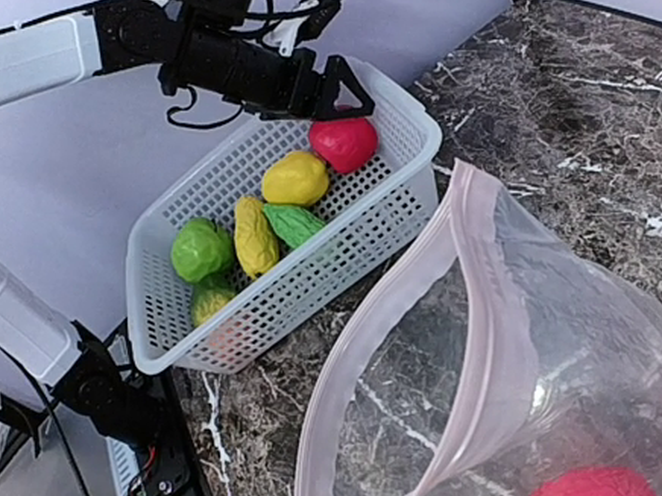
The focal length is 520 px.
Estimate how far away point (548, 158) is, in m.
0.48
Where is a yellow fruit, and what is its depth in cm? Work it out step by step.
Pixel: (296, 179)
Opposite edges: (295, 152), (295, 204)
Apparent span = 204 - 152 = 52 px
True span: about 5.8 cm
Distance from the camera = focal length * true span / apparent span = 520 * 5.8 / 52 = 58.0 cm
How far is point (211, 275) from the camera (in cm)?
56.5
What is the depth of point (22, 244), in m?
0.54
